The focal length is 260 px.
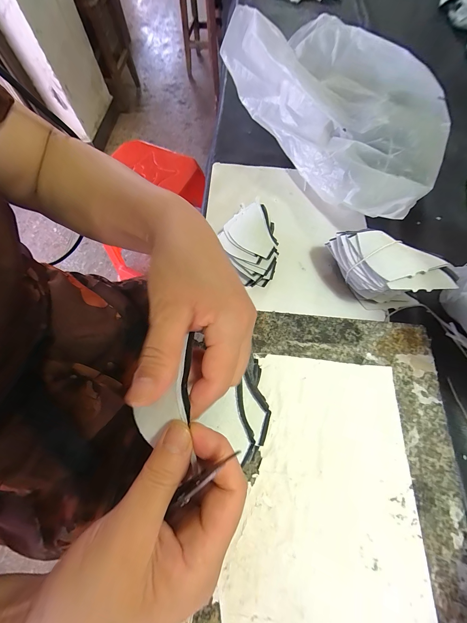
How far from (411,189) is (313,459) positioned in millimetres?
359

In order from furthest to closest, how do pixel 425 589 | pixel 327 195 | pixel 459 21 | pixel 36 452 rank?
pixel 459 21 → pixel 327 195 → pixel 36 452 → pixel 425 589

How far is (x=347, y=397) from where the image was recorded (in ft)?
0.92

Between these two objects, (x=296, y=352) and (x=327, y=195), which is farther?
(x=327, y=195)

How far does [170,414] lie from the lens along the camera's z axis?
16.6 cm

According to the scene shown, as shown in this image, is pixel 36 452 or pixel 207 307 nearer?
pixel 207 307

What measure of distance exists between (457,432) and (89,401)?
0.44m

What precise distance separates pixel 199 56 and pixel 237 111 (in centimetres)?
204.2

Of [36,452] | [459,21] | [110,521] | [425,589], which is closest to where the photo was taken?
[110,521]

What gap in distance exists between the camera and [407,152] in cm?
35.2

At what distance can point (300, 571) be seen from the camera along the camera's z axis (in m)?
0.23

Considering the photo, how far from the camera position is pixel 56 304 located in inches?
13.73

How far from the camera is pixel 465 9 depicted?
612mm

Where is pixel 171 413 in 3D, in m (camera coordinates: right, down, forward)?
(-0.040, 0.065, 0.166)

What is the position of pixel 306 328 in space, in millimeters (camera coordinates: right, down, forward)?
(89, 20, 312)

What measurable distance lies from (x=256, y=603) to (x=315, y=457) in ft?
0.41

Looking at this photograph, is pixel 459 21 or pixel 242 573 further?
pixel 459 21

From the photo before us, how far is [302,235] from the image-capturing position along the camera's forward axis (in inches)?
16.00

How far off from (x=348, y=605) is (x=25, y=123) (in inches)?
19.36

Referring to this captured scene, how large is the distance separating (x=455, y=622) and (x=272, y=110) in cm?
69.2

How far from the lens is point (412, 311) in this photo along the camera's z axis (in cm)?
34.7

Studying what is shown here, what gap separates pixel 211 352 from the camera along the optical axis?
0.16 meters

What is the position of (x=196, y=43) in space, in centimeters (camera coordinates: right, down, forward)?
(-27.7, -198.8, 186.9)
